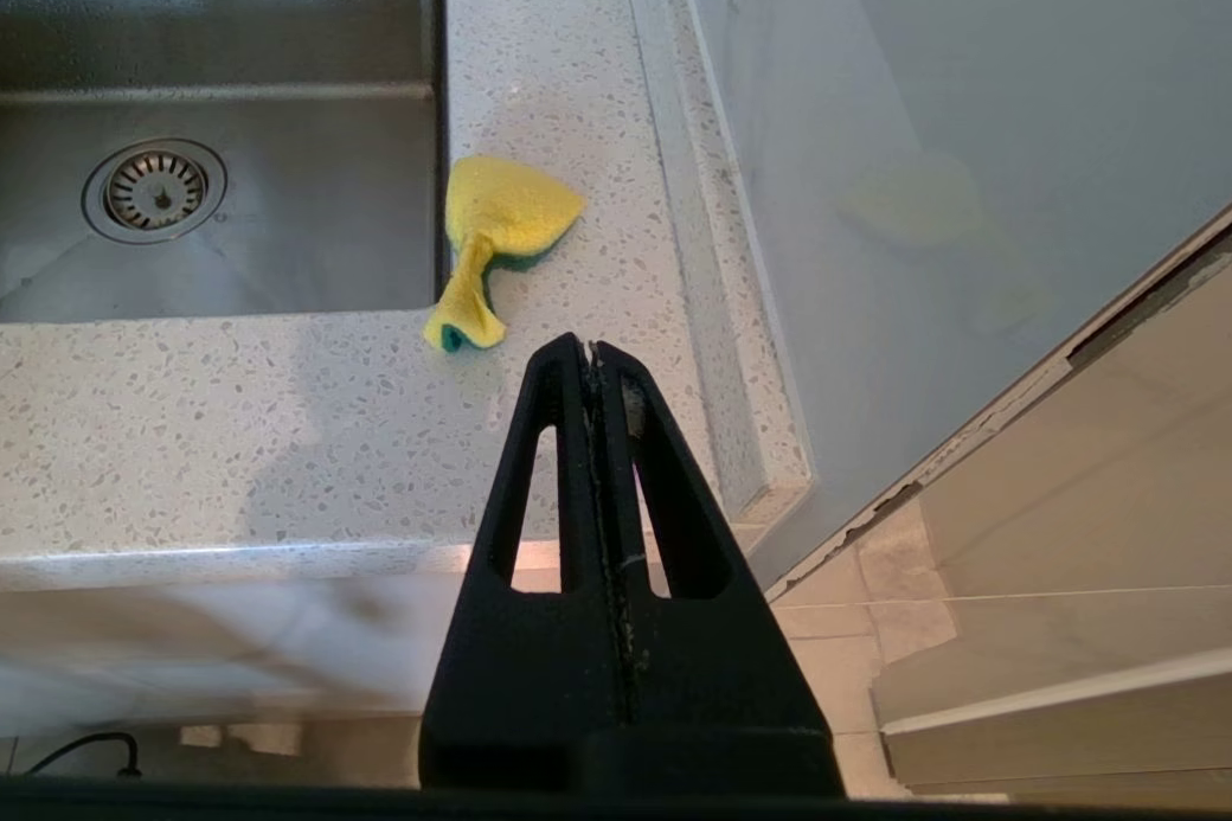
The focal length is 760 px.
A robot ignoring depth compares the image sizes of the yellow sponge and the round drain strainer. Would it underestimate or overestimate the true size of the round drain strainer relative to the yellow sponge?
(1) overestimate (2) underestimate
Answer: 2
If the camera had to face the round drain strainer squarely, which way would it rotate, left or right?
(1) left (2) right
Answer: 1
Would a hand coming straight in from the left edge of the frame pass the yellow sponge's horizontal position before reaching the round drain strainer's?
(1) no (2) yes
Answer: 1
